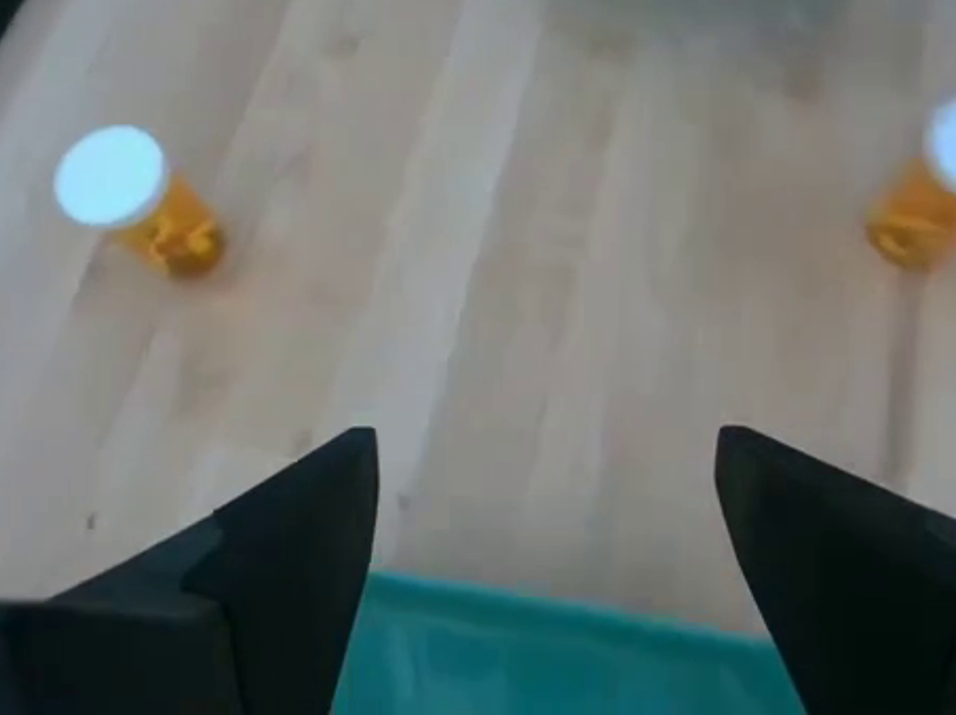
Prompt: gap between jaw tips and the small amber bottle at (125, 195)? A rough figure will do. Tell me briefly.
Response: Around 23 cm, I'd say.

